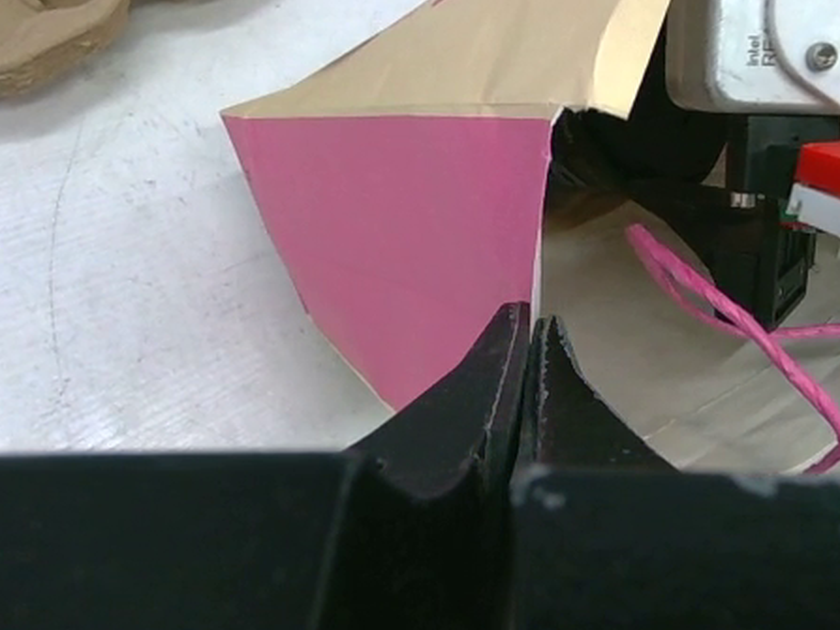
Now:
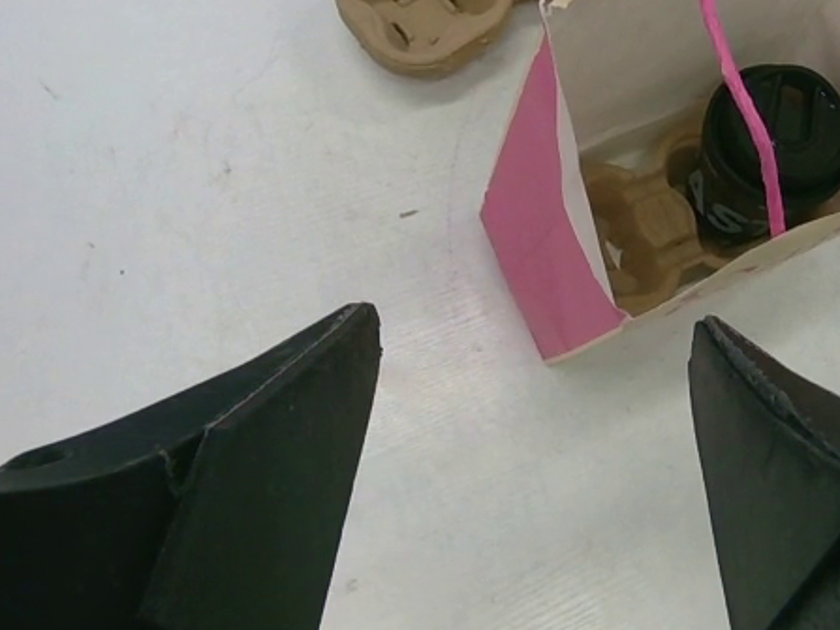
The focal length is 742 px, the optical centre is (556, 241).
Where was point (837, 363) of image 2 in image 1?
hidden
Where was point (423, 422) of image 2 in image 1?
hidden
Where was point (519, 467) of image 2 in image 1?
out of view
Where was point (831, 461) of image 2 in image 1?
on the gripper
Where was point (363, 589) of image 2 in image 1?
out of view
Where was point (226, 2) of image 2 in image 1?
out of view
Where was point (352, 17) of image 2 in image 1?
out of view
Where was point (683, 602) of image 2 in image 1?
out of view
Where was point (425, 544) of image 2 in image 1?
out of view
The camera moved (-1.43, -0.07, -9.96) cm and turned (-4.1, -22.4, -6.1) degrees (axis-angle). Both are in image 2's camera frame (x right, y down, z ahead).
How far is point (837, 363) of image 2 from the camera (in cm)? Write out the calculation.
In image 1: hidden, so can't triangulate
Estimated depth ≈ 50.0 cm
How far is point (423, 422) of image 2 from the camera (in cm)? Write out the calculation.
In image 1: hidden, so can't triangulate
Estimated depth ≈ 46.3 cm
